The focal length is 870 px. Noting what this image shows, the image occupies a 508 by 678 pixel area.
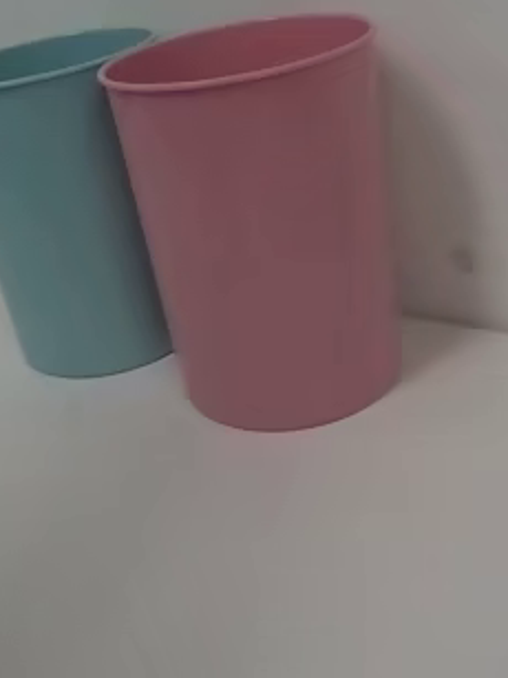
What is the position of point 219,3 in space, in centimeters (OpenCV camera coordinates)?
(-2.4, -24.1, 60.3)

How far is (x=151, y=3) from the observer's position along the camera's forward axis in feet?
2.09

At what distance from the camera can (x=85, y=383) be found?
0.63 metres

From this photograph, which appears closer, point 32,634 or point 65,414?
point 32,634

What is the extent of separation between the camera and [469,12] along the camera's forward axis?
0.51 m

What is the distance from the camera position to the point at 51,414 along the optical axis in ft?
1.97

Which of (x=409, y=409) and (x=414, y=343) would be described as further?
(x=414, y=343)

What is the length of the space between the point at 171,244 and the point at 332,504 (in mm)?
171

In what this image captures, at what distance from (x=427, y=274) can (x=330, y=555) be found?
251 mm

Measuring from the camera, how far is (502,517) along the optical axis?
1.472 ft

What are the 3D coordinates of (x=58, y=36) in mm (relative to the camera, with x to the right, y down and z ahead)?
(-153, -238, 658)

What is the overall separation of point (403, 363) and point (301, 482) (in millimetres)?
131

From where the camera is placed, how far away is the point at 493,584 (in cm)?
41.3

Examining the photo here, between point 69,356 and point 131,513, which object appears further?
point 69,356

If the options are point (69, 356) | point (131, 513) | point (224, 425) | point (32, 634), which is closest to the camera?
point (32, 634)

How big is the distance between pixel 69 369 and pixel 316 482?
227 millimetres

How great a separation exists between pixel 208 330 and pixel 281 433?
79mm

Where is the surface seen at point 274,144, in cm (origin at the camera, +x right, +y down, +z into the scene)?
(1.1, -10.2, 44.9)

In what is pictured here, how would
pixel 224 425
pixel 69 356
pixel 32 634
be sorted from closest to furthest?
1. pixel 32 634
2. pixel 224 425
3. pixel 69 356

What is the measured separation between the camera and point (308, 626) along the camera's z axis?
1.339 feet

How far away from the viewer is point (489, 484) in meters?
0.47

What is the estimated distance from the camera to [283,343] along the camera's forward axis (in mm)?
510

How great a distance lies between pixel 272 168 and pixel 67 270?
0.20m
